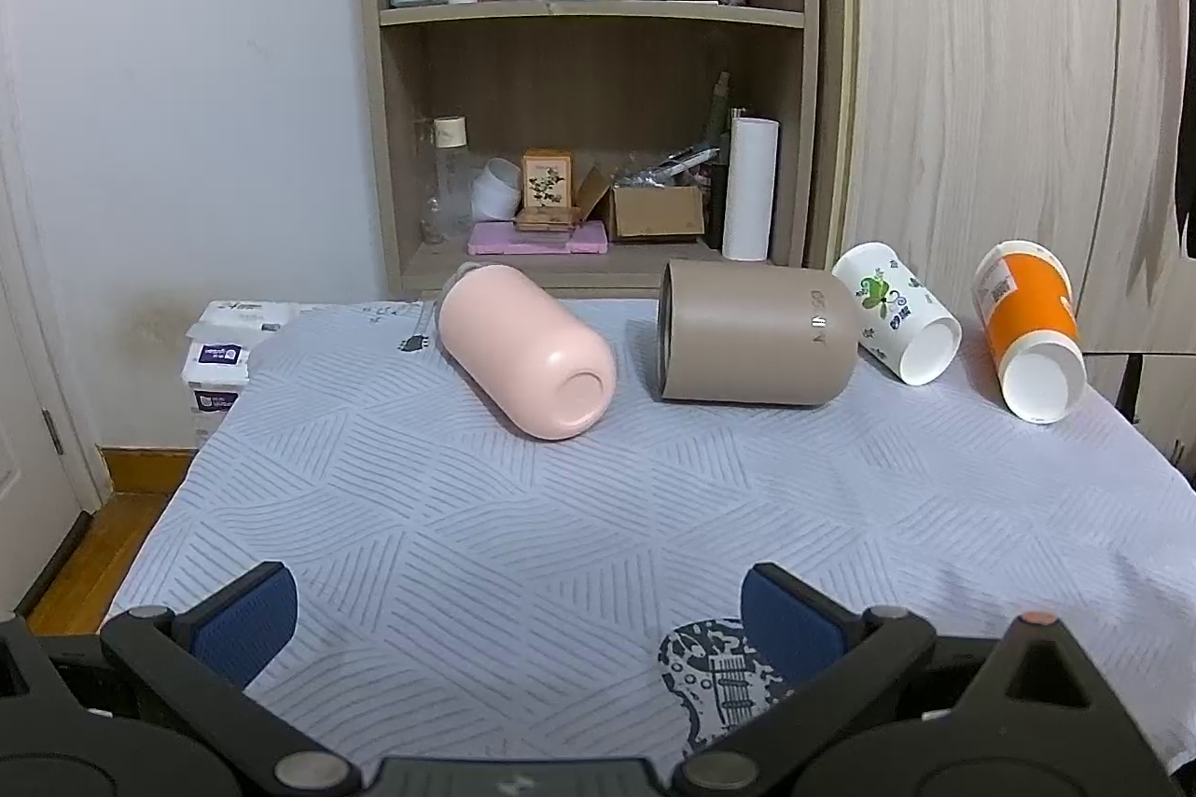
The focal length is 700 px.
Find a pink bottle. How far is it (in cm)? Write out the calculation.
Pixel: (551, 375)
Endpoints: (485, 391), (566, 310)
Apparent size = √((566 − 485)² + (391 − 310)²) = 115 px
Physical size ≈ 5.7 cm
Distance = focal length × physical size ÷ apparent size = 700 × 5.7 ÷ 115 = 34.7 cm
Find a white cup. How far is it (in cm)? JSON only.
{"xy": [910, 328], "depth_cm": 37.1}
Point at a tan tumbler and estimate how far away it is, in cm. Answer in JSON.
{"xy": [744, 328], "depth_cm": 33.6}
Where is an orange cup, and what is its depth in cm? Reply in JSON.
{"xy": [1023, 291], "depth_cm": 36.9}
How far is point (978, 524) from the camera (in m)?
0.278
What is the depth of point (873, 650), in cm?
8.0
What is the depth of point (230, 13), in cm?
93.4
